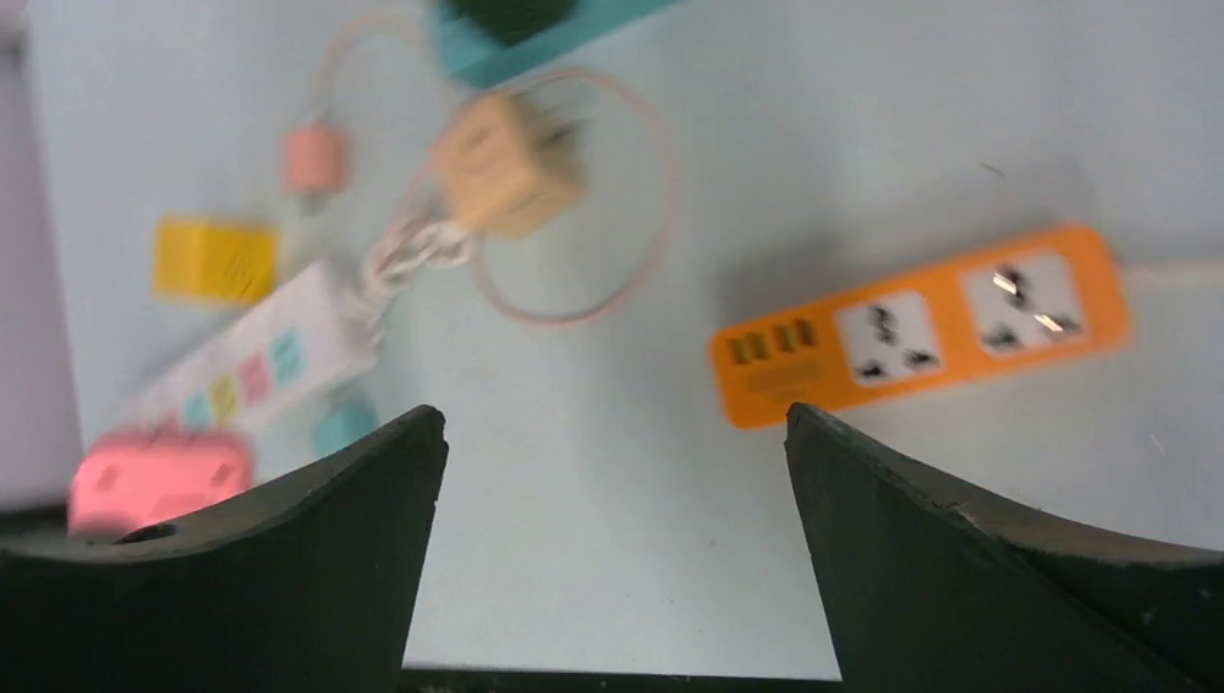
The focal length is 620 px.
The real-world width of the yellow block at (214, 253) is close to 0.058m.
The real-world width of the orange power strip is close to 0.047m.
